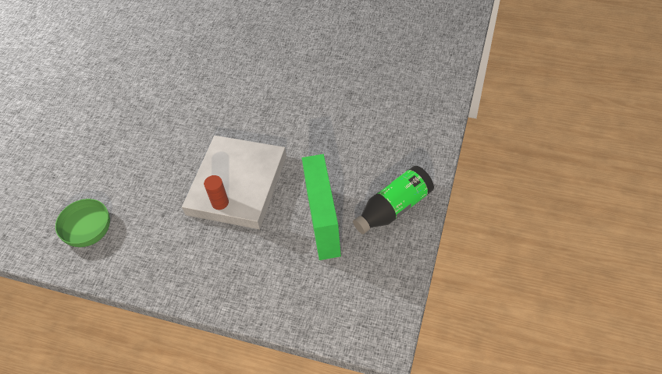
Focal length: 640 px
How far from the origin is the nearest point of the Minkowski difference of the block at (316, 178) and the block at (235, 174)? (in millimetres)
62 mm
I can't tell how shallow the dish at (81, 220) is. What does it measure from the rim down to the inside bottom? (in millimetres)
19 mm
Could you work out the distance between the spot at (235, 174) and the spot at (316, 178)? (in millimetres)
190 mm
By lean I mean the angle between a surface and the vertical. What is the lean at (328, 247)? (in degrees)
0 degrees
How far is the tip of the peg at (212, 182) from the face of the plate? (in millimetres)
62 mm
